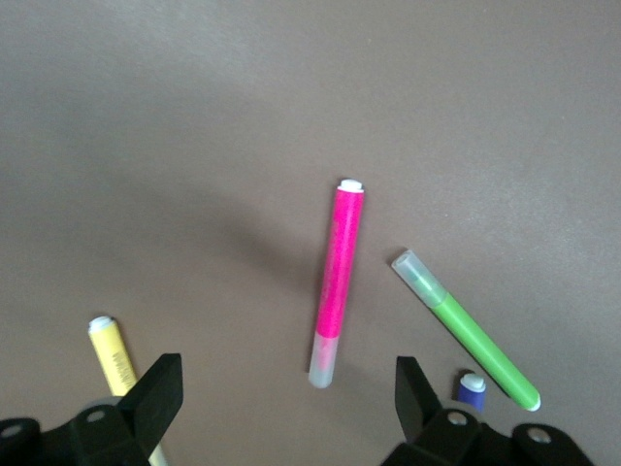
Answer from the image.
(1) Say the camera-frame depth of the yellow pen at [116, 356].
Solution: around 248 millimeters
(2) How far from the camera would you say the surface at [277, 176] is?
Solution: around 225 millimeters
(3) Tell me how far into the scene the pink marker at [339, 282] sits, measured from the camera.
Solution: around 225 millimeters
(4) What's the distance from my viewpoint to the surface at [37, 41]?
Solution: around 219 millimeters
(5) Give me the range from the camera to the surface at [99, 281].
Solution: around 246 millimeters
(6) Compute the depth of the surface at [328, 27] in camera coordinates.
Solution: around 207 millimeters
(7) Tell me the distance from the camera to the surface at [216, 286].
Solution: around 241 millimeters
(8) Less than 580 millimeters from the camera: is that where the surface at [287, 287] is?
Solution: yes
